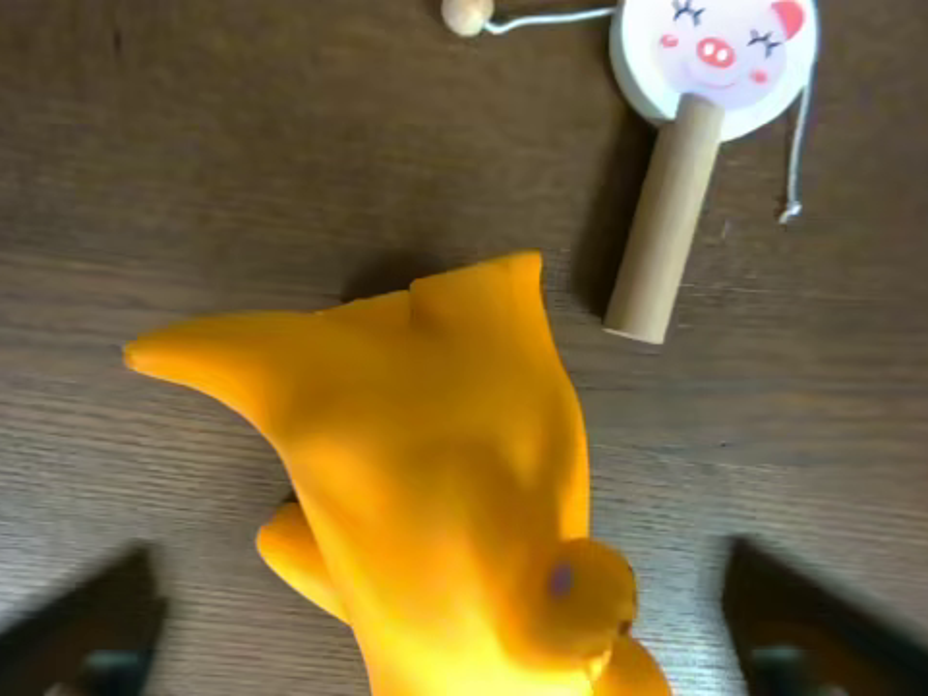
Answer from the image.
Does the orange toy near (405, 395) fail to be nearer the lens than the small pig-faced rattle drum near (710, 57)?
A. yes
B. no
B
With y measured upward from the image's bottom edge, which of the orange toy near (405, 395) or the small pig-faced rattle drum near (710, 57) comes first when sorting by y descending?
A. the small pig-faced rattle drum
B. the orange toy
A
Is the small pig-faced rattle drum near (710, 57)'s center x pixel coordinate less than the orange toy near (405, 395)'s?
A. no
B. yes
A
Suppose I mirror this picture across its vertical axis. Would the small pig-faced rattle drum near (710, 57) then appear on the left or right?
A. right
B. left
B
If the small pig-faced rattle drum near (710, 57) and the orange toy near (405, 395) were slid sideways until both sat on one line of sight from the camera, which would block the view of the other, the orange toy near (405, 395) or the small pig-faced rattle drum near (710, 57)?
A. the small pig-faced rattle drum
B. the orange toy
B
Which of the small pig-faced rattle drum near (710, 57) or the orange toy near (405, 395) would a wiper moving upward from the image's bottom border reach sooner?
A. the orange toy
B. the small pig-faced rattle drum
A
